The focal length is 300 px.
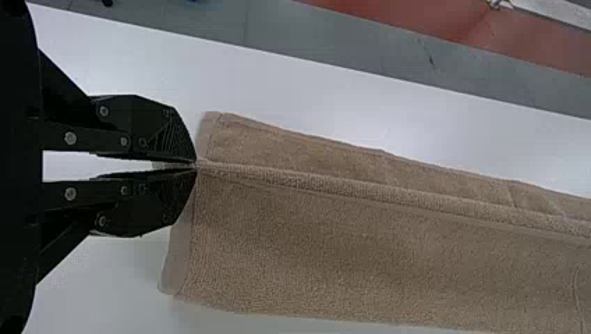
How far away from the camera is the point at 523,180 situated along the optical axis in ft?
1.359

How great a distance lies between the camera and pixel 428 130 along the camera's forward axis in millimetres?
406

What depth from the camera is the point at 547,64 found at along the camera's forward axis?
8.252ft

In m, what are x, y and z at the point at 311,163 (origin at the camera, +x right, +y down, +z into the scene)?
(0.017, -0.002, 0.330)

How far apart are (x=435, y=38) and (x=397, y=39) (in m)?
0.381

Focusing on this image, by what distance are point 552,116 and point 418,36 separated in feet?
6.147

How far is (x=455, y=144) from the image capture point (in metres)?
0.409

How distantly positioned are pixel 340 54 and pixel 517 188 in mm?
1529

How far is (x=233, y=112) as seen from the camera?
0.328 m

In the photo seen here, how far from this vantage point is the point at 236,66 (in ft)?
1.190

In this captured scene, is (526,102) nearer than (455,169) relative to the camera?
No

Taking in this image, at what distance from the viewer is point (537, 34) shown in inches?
109.94

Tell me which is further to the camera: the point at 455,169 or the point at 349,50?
the point at 349,50

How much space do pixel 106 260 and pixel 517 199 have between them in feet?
1.534

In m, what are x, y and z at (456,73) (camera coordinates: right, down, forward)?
(1.091, -0.630, 2.034)

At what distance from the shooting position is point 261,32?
1669mm

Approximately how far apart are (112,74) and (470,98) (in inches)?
19.31

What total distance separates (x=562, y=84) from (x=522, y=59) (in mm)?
370

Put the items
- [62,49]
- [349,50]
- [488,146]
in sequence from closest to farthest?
[62,49] < [488,146] < [349,50]

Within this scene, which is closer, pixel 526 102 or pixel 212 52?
pixel 212 52

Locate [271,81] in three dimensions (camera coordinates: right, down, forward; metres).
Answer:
(-0.030, -0.103, 0.366)

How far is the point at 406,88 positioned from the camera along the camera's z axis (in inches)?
17.12

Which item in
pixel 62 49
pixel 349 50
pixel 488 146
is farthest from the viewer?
pixel 349 50
